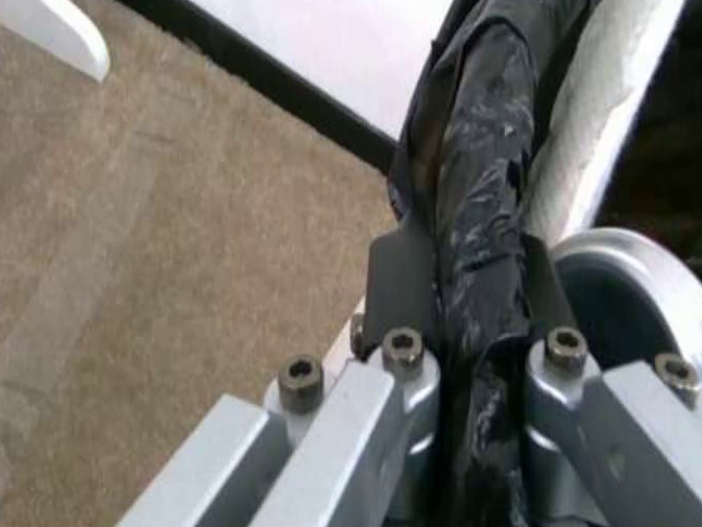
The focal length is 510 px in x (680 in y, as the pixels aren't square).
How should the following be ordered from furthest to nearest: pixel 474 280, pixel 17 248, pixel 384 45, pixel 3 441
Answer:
pixel 384 45, pixel 17 248, pixel 3 441, pixel 474 280

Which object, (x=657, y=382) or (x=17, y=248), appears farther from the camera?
(x=17, y=248)

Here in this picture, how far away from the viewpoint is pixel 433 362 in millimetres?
91

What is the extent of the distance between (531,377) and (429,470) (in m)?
0.023

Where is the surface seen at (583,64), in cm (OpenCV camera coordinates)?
(5.5, -3.5, 11.3)

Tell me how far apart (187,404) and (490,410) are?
0.486 m

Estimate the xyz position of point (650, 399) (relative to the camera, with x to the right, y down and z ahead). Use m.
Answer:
(0.043, 0.015, 0.070)

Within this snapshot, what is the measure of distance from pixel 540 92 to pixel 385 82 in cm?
61.1

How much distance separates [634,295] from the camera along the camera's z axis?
10.8 cm

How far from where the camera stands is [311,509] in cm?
6.6

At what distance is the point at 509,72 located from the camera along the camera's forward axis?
106mm

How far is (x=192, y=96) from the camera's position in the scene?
0.675 meters

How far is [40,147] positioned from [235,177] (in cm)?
20.5

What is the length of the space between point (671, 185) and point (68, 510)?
483 mm

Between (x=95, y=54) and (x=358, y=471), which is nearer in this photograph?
(x=358, y=471)

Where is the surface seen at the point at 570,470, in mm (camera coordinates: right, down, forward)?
(37, 26, 84)

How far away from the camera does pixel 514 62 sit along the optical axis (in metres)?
0.107

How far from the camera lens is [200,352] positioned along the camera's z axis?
1.823 feet

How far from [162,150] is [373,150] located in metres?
0.295

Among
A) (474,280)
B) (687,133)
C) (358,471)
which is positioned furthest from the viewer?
(687,133)

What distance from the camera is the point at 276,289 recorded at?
0.624m

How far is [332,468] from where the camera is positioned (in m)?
0.070

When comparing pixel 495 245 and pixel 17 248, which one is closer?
pixel 495 245
